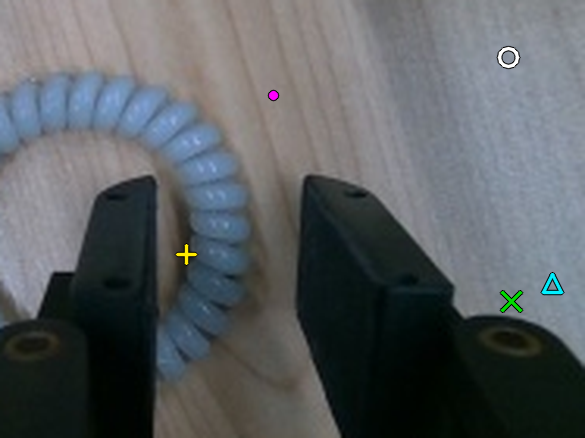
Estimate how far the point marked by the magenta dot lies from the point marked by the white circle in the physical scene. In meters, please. 0.038 m
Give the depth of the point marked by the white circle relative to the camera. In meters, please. 0.115 m
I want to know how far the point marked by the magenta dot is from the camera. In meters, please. 0.110 m
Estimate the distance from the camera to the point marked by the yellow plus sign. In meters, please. 0.109 m
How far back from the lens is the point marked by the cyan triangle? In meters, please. 0.120 m
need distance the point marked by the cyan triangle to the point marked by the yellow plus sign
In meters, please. 0.060 m
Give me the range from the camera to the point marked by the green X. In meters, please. 0.119 m
